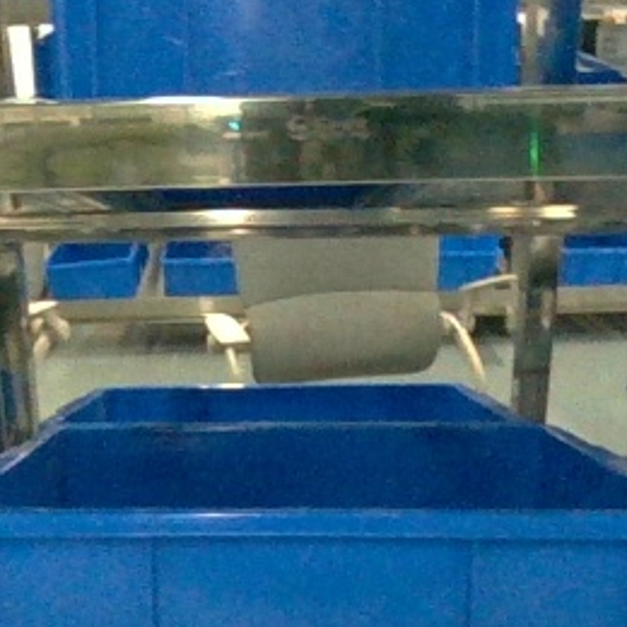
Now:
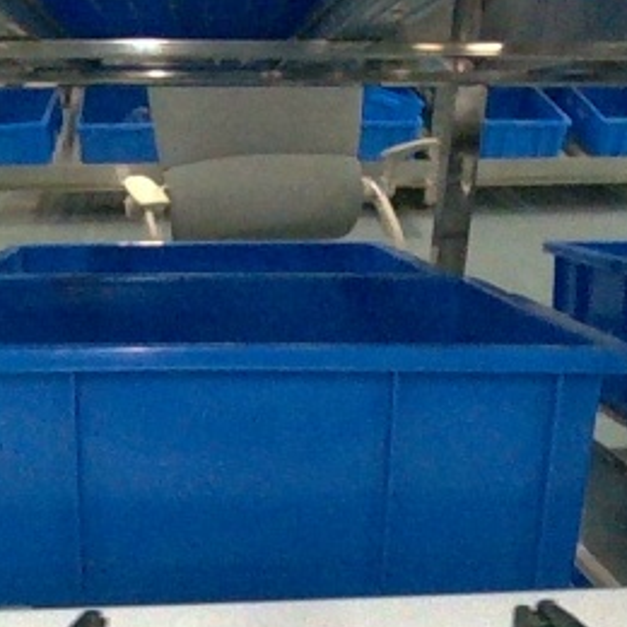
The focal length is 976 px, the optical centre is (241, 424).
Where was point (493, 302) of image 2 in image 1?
[575, 456]
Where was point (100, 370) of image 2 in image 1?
[177, 534]
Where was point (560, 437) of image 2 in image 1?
out of view
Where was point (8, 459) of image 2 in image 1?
[85, 620]
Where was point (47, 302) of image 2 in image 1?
[128, 451]
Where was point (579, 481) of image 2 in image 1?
out of view
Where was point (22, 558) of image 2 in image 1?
out of view
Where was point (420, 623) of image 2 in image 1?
out of view
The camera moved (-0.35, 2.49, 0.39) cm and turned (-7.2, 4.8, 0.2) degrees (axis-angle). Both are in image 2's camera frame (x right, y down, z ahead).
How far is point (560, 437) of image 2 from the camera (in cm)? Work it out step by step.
Same point in image 1: out of view, so can't triangulate
Depth by eye ≈ 60.5 cm
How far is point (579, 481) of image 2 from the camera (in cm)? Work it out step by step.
Same point in image 1: out of view, so can't triangulate
Depth by eye ≈ 61.7 cm
